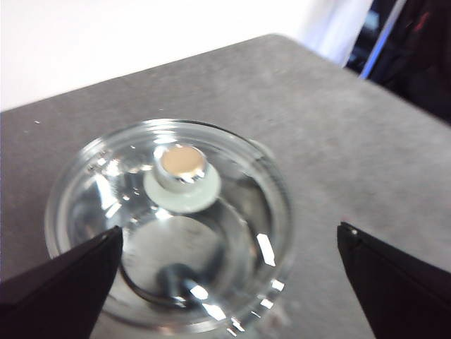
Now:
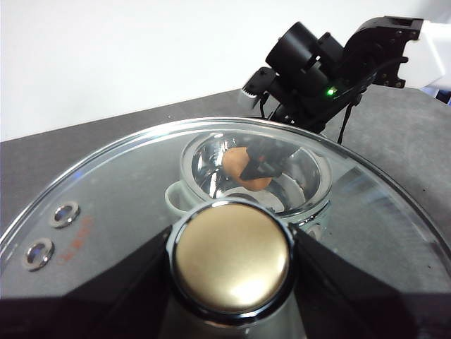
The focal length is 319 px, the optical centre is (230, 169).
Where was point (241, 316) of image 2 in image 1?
moved
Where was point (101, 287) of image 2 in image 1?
on the gripper
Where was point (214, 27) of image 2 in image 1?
out of view
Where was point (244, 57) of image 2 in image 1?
[144, 28]
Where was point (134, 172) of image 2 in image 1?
out of view
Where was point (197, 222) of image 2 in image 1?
moved
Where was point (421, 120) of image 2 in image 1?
[353, 103]
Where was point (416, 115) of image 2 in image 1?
[347, 97]
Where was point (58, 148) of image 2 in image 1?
out of view
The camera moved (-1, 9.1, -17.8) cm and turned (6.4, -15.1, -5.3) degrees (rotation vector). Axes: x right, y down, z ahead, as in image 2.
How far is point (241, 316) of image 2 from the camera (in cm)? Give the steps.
Match in image 1: it moved, so can't triangulate
Depth by eye ≈ 8.9 cm
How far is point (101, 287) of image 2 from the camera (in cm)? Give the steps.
Match in image 1: it moves with the camera, so can't triangulate
Depth by eye ≈ 8.3 cm
